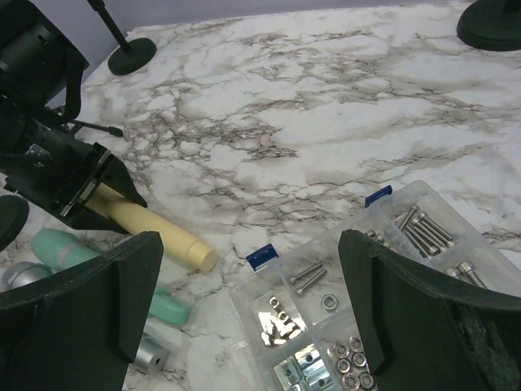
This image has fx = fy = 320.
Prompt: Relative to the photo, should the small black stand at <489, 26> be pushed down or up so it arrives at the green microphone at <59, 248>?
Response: down

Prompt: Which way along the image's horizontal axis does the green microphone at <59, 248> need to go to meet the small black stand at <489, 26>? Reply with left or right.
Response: right

